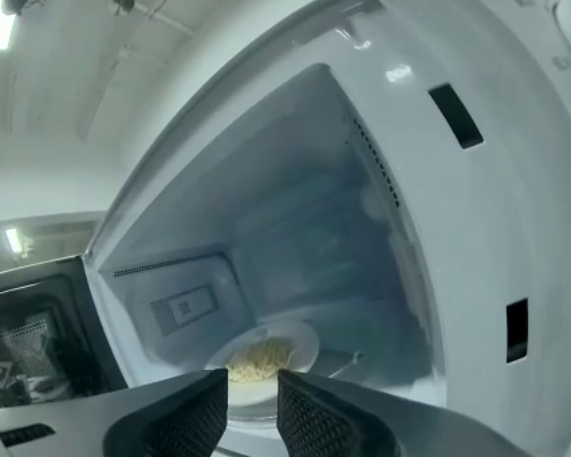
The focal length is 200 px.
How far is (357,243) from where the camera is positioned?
0.310 meters

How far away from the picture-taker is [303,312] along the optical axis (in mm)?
338

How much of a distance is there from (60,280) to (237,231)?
276 mm

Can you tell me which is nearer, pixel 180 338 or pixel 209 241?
pixel 180 338

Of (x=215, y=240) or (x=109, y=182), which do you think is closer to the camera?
(x=215, y=240)

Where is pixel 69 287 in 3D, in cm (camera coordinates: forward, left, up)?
(14.2, 23.8, -5.4)

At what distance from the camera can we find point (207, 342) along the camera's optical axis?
0.277 metres

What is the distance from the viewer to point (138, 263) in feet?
0.716

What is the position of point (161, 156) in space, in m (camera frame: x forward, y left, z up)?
(0.112, 0.074, 0.048)

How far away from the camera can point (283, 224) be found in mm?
356

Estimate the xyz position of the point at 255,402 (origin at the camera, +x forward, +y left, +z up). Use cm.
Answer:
(11.0, 1.7, -12.2)

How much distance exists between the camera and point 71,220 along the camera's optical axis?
1437mm

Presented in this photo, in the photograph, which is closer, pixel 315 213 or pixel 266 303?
pixel 315 213

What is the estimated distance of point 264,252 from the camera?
1.232 feet

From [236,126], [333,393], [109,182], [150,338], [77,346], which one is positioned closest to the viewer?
[333,393]

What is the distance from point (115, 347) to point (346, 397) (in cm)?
24.5

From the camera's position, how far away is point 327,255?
33.1 cm

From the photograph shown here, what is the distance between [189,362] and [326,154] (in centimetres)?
30.1

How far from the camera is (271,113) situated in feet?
0.313

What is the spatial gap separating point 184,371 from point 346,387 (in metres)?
0.237

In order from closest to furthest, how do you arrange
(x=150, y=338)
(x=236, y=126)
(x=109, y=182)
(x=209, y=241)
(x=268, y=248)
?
1. (x=236, y=126)
2. (x=150, y=338)
3. (x=209, y=241)
4. (x=268, y=248)
5. (x=109, y=182)

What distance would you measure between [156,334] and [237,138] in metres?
0.263

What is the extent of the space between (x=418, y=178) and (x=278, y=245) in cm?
30.6
